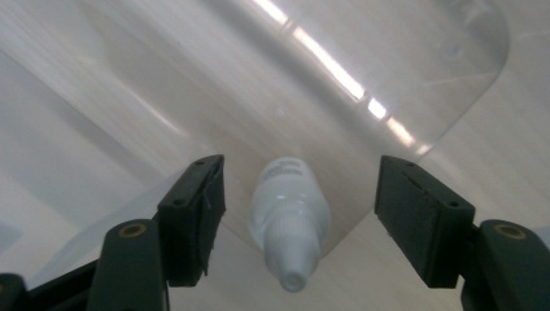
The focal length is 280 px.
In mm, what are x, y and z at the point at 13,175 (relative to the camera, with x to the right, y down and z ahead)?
(-144, 11, 155)

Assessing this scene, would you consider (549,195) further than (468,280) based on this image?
Yes

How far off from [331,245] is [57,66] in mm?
175

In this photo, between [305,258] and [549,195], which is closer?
[305,258]

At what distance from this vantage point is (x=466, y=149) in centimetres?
15.4

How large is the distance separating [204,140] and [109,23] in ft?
0.241

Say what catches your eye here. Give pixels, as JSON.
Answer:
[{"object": "small white bottle", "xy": [289, 217]}]

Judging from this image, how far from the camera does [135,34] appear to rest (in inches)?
5.51

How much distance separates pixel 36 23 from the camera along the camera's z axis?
0.139 meters

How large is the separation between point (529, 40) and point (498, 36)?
1.6 centimetres

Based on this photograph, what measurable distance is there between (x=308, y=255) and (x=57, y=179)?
15.0 cm

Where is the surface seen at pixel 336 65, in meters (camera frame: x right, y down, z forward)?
(0.032, -0.046, 0.144)

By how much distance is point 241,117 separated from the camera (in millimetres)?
149

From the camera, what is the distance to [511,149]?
6.06 inches

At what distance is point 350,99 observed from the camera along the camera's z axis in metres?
0.147

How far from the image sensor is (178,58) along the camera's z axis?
14.3 centimetres

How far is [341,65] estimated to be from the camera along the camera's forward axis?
0.472ft

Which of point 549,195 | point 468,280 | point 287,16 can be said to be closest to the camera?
point 468,280
